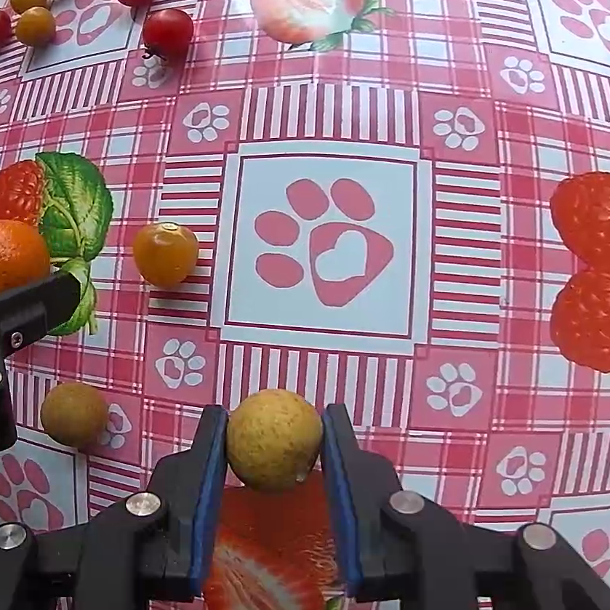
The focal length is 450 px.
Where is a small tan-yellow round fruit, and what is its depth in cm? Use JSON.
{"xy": [273, 432], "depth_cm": 10.6}
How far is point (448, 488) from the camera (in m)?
0.140
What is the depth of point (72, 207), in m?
0.178
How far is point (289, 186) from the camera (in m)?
0.158
